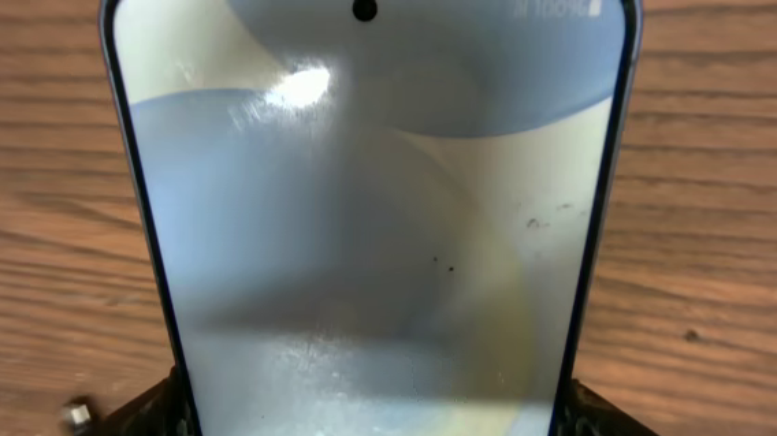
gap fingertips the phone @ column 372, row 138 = 2.3 inches
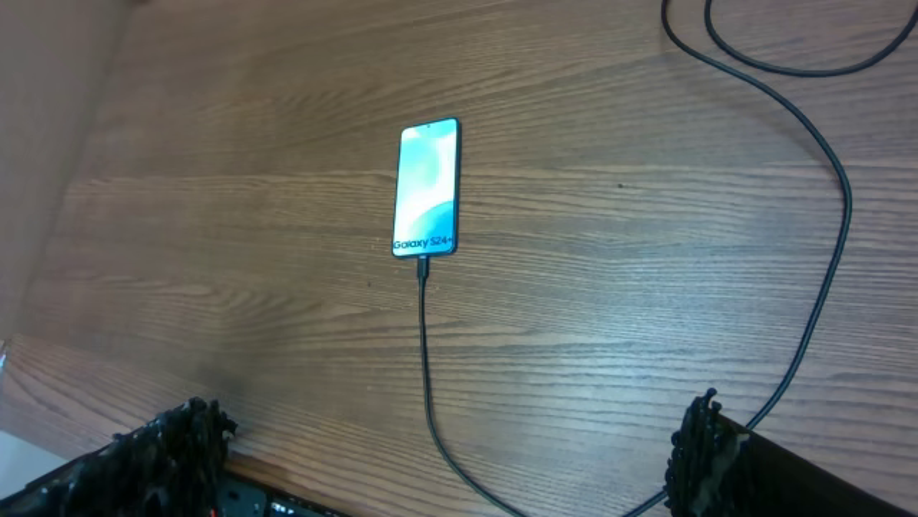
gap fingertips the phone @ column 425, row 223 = 16.3 inches
